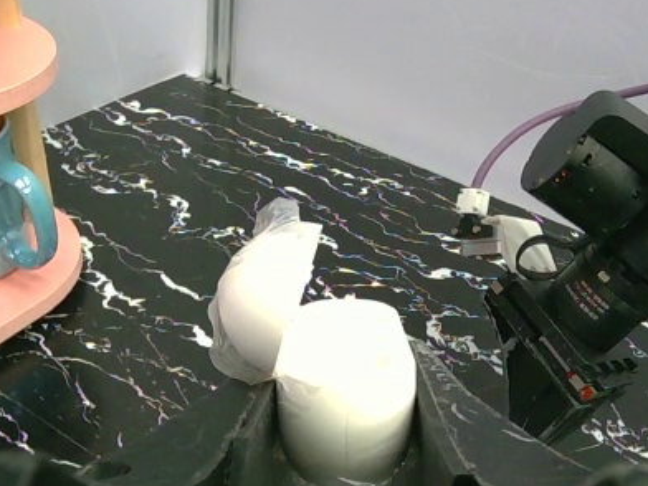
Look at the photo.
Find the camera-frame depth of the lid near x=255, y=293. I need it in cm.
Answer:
Approximately 11.0cm.
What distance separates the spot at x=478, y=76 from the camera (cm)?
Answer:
Maybe 77.5cm.
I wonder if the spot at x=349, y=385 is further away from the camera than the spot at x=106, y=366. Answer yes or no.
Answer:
no
